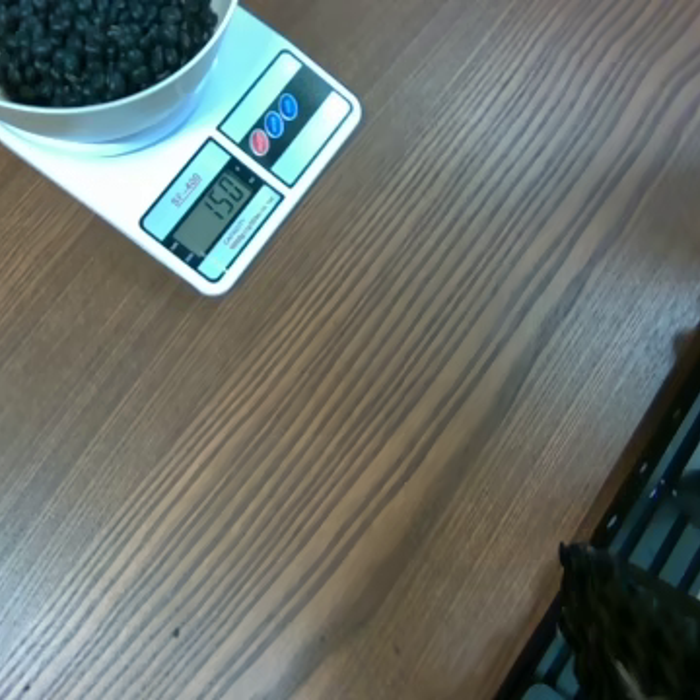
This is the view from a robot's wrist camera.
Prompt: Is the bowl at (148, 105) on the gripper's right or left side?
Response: Aligning the TCP with the bowl requires a shift to the left.

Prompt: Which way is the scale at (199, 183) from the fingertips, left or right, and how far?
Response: Measured left/right from the fingertips, the scale sits 5 cm left.

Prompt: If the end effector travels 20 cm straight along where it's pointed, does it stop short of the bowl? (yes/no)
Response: Yes.

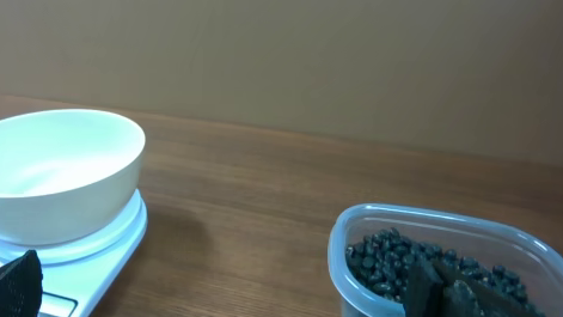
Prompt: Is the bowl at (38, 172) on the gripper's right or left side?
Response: Aligning the TCP with the bowl at (38, 172) requires a shift to the left.

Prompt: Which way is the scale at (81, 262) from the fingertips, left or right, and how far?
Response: Measured left/right from the fingertips, the scale sits 13 cm left.

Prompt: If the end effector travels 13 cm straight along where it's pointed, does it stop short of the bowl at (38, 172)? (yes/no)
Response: Yes.

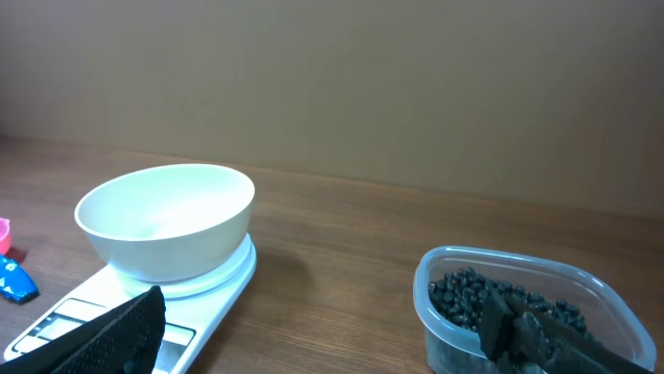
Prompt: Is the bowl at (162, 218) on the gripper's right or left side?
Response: Aligning the TCP with the bowl at (162, 218) requires a shift to the left.

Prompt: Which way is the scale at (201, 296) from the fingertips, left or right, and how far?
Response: Measured left/right from the fingertips, the scale sits 12 cm left.

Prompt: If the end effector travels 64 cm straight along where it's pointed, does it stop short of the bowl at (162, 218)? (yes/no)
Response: No.

